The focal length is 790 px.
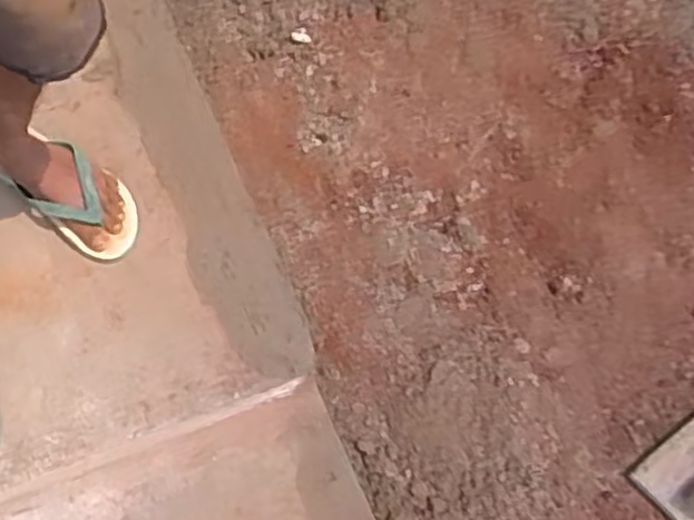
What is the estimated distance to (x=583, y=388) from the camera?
1.399m

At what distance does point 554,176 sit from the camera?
1.511 metres

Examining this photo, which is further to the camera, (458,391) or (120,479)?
(458,391)

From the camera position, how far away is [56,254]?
1042 millimetres

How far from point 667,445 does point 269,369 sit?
2.163 feet

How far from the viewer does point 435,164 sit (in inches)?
56.94

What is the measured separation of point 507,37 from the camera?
160.5 centimetres

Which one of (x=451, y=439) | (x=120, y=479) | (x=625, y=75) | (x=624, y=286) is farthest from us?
(x=625, y=75)

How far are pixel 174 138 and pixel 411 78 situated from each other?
54.0 cm

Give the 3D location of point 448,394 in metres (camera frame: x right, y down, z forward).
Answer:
(0.144, 0.210, 1.313)

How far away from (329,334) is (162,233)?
1.204 ft

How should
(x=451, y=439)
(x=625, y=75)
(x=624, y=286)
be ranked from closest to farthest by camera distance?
(x=451, y=439) < (x=624, y=286) < (x=625, y=75)

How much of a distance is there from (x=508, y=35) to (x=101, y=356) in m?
1.017

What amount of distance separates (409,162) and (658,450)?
1.917ft

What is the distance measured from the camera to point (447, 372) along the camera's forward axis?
1326 mm

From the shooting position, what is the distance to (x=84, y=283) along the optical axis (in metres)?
1.041

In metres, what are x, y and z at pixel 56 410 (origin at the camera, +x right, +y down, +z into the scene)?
(-0.375, 0.196, 0.971)

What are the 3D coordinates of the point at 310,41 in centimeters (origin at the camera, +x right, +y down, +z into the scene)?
(-7.5, -39.9, 147.1)

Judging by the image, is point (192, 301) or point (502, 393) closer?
point (192, 301)

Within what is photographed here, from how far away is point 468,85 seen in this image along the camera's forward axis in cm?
153.1

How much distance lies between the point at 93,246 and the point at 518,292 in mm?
720

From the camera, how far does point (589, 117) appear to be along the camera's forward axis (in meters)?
1.590
